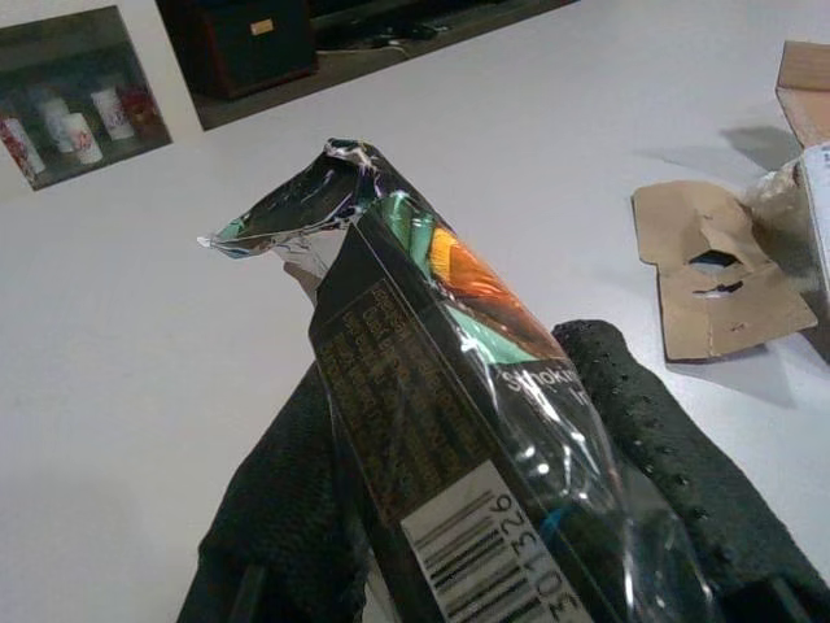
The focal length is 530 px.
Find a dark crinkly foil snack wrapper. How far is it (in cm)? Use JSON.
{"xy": [488, 487], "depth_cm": 5.8}
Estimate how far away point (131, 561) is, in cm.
16.7
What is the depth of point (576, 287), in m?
0.259
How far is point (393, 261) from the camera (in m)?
0.068
